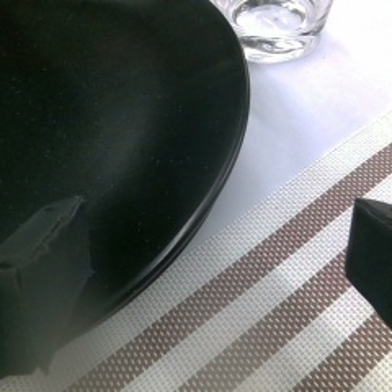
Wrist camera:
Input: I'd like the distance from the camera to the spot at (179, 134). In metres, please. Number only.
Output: 0.144
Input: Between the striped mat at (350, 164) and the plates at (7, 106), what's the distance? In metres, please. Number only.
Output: 0.165
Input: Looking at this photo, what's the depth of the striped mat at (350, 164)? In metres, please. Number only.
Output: 0.164
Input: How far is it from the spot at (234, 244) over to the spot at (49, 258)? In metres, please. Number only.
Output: 0.089
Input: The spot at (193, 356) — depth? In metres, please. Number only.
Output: 0.124
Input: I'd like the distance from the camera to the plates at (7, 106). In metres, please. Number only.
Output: 0.169
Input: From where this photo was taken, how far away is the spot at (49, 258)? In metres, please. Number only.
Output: 0.069
